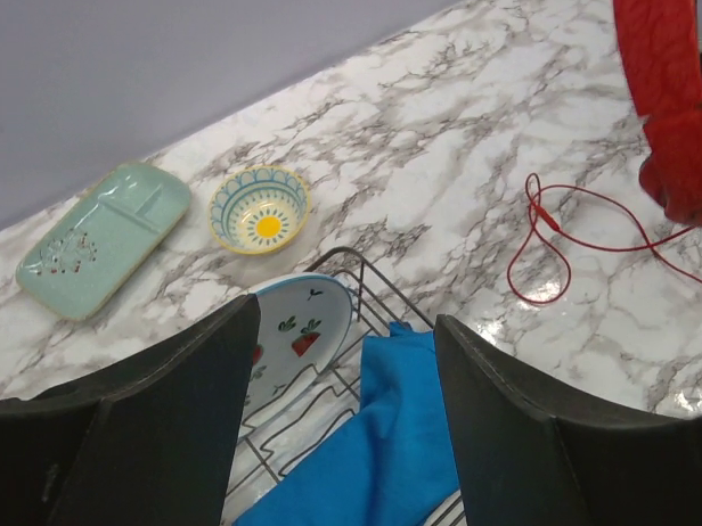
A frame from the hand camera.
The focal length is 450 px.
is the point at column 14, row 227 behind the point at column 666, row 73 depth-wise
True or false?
true

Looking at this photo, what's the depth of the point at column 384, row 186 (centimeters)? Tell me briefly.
That's 59.8 cm.

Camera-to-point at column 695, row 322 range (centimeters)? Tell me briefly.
I'd say 48.7 cm.

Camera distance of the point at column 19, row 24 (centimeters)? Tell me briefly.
I'd say 45.8 cm.

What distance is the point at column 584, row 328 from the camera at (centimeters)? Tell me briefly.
Looks like 49.3 cm.

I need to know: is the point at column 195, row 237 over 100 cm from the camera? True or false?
false

